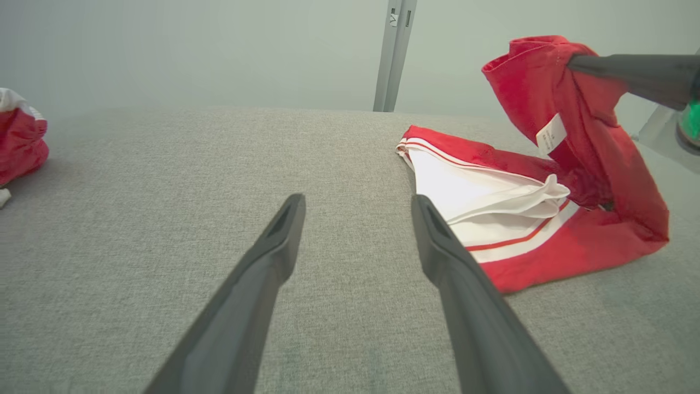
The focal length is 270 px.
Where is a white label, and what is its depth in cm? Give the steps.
Position in the image: (550, 135)
Edge pixels: (539, 148), (562, 124)
Span in pixels = sqrt((562 - 539)**2 + (148 - 124)**2) = 33 px
True span ~ 2.8 cm
Depth = focal length * true span / span in pixels = 270 * 2.8 / 33 = 22.9 cm
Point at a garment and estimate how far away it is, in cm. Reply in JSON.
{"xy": [518, 203], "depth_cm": 23.1}
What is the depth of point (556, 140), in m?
0.241
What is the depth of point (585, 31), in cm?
71.2
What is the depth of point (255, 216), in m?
0.227
